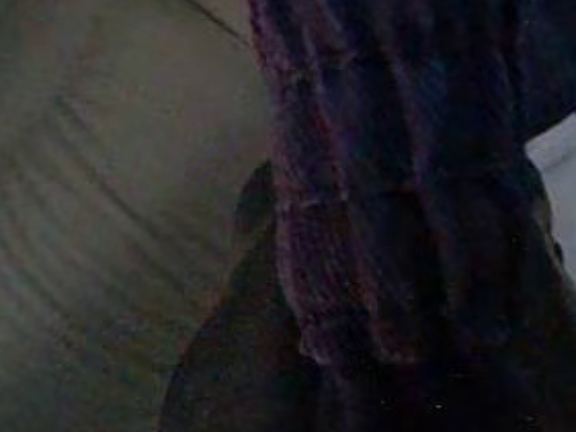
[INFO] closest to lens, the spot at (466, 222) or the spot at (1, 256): The spot at (466, 222)
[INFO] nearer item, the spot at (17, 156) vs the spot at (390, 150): The spot at (390, 150)
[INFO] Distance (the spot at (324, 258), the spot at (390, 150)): 1.0 cm
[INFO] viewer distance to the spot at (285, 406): 6.5 cm
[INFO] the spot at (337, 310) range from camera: 6.3 cm
